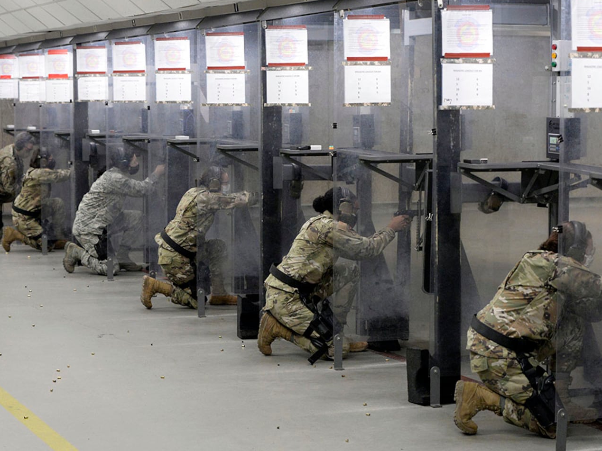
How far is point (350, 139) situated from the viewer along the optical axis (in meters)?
7.12

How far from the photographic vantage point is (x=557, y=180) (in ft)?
19.4

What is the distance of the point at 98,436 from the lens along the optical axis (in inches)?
219

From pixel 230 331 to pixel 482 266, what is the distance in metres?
2.74

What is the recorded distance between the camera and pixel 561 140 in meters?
5.15

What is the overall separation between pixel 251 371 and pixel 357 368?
28.5 inches

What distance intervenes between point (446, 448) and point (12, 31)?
9839mm

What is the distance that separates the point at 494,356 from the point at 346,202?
1.99 metres

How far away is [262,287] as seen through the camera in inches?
324

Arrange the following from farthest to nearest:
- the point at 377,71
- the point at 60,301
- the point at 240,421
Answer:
the point at 60,301
the point at 377,71
the point at 240,421

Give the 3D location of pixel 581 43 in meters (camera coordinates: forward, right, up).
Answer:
(5.03, 1.34, 0.87)

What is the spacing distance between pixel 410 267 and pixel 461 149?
1.28m

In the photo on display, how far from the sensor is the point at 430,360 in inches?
246

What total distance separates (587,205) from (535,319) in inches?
26.3

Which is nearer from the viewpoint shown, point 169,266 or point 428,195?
point 428,195

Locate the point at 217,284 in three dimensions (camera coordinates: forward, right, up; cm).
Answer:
(948, -75, -53)

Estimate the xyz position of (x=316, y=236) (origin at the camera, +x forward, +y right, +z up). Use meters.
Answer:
(7.34, 0.11, -0.08)

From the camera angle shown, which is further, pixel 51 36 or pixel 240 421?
pixel 51 36

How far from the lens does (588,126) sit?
16.9 ft

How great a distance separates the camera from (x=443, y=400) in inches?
245

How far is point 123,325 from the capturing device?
8.78 meters

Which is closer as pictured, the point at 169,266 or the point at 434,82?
the point at 434,82

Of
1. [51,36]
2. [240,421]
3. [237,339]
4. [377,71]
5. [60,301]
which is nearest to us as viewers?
[240,421]
